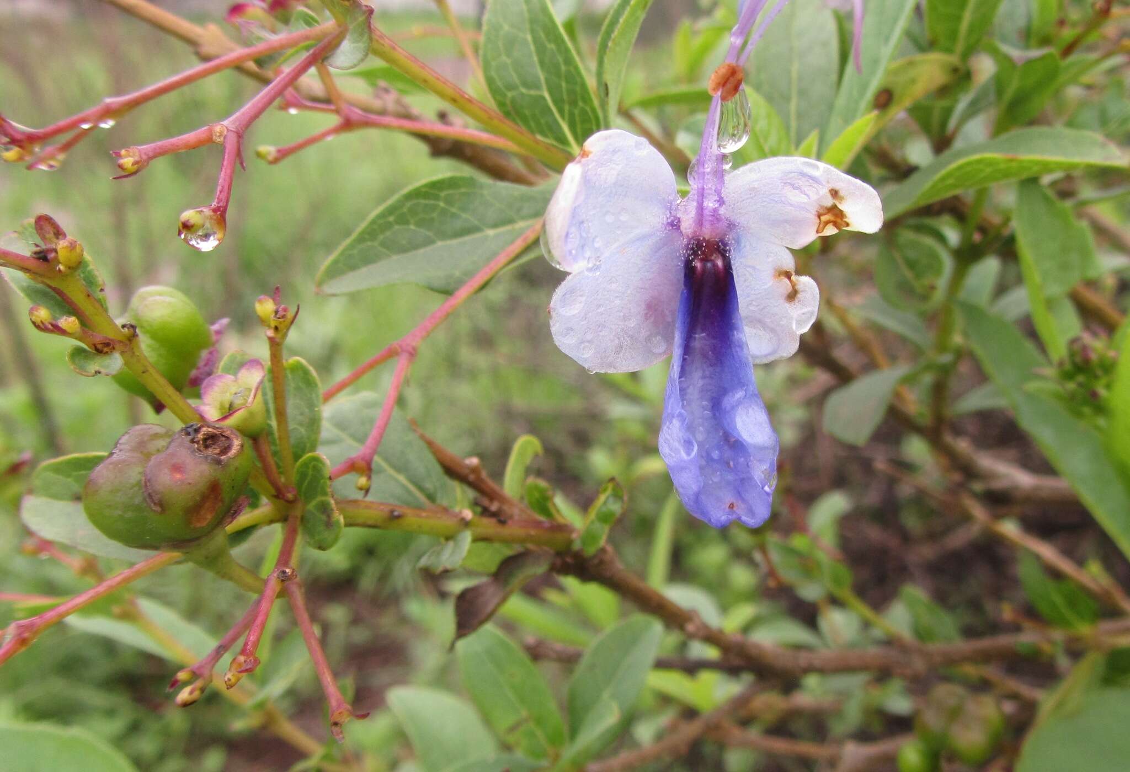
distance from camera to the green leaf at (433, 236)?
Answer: Roughly 7.8 centimeters.
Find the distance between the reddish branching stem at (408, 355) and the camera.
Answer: Roughly 7.2 centimeters.
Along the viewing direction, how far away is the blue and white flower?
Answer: Roughly 6.5 centimeters.
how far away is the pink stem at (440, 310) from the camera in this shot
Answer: Roughly 7.2 centimeters.
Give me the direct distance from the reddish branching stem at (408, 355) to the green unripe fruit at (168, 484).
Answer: Roughly 1.9 centimeters.
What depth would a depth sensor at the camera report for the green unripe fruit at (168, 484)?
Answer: Roughly 5.8 centimeters.
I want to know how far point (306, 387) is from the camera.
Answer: Roughly 6.9 centimeters.
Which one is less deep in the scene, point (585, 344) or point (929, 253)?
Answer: Point (585, 344).
